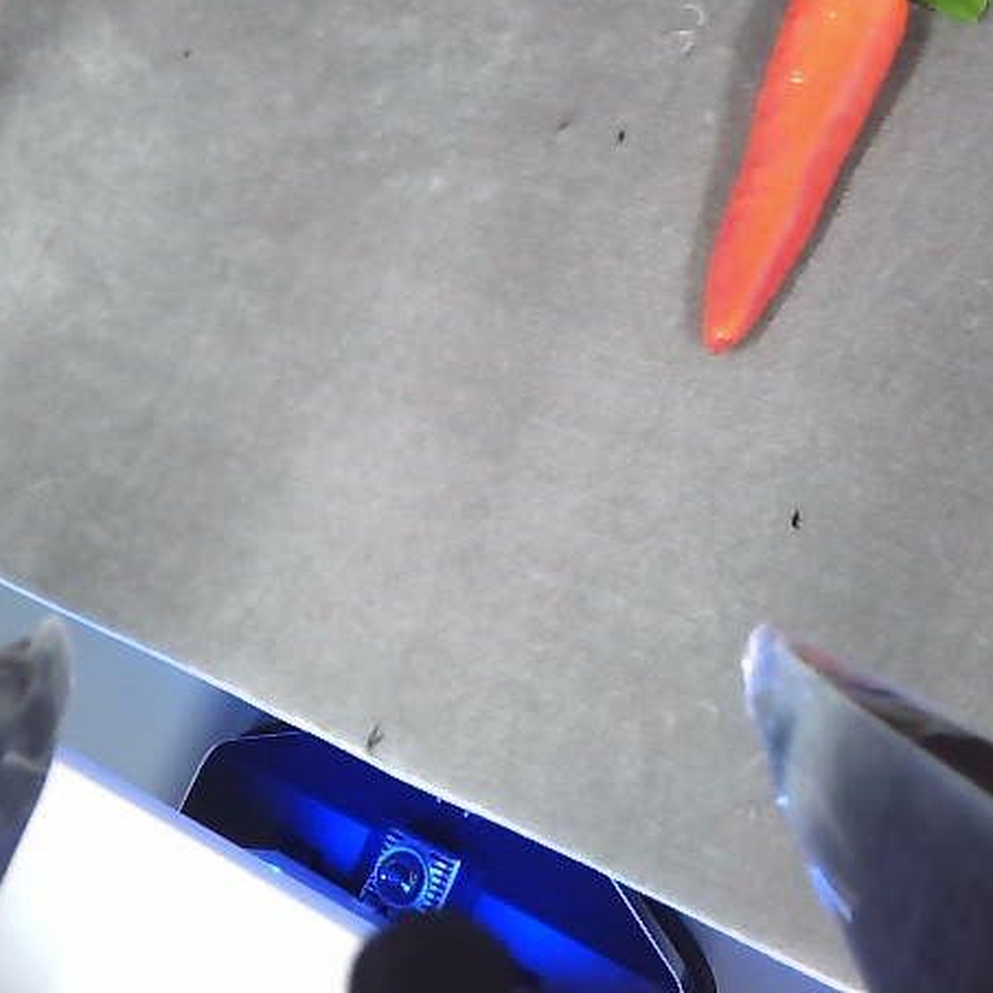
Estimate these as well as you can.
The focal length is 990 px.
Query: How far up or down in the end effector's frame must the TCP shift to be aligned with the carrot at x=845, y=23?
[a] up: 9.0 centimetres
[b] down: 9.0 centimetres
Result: a
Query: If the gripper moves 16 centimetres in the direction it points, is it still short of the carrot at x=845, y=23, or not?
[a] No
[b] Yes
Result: b
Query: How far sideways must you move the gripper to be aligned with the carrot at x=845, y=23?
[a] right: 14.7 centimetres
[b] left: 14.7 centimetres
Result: a
